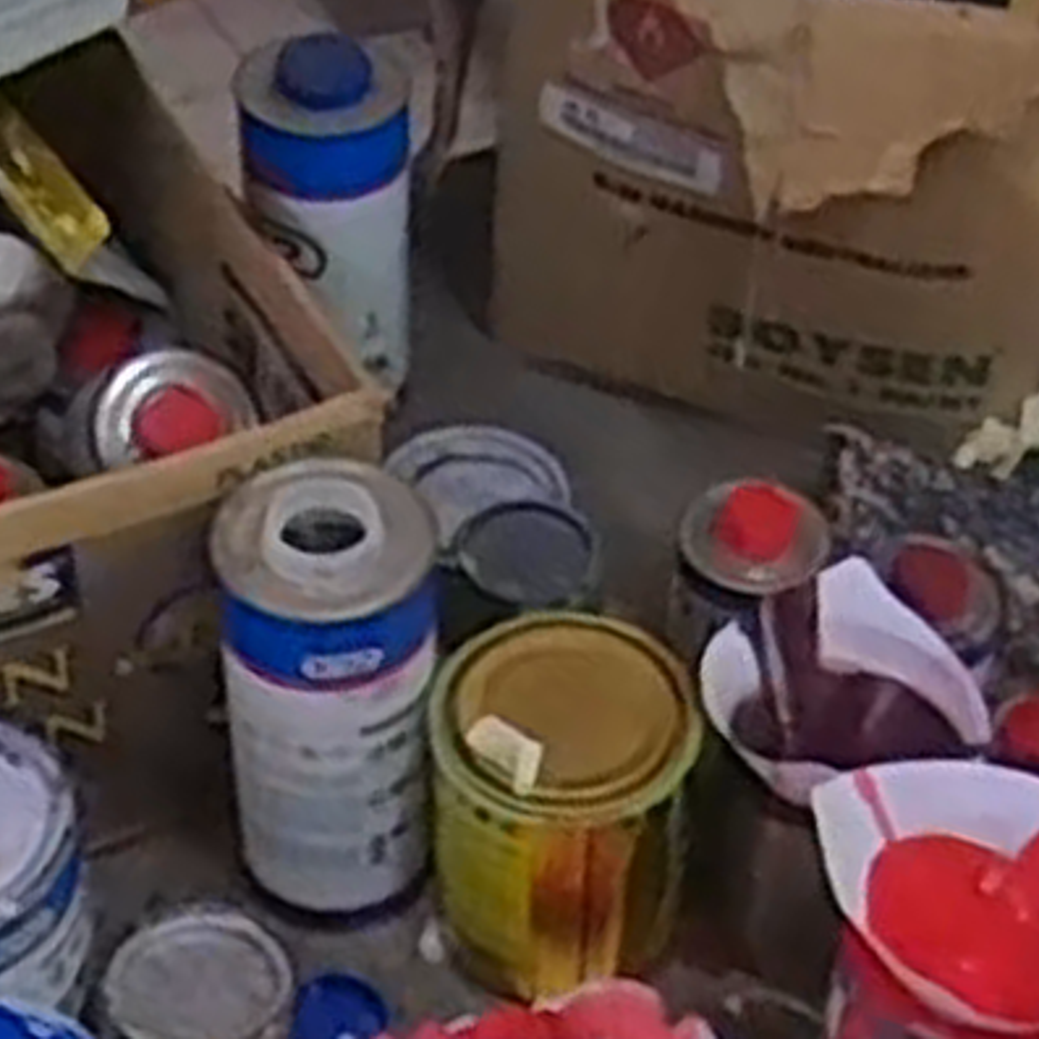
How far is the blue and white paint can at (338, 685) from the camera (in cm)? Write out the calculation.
Edges: (321, 458), (332, 915)
Physical span ≈ 18.5 cm
Span in the image = √((332 - 321)² + (915 - 458)²) = 457 px
Focal length ≈ 2040 px
Depth = focal length × physical span / span in the image = 2040 × 18.5 / 457 = 82.6 cm
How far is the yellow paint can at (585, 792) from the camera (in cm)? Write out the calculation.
Edges: (546, 611), (546, 999)
Physical span ≈ 15.9 cm
Span in the image = 999 - 611 = 388 px
Depth = focal length × physical span / span in the image = 2040 × 15.9 / 388 = 83.6 cm
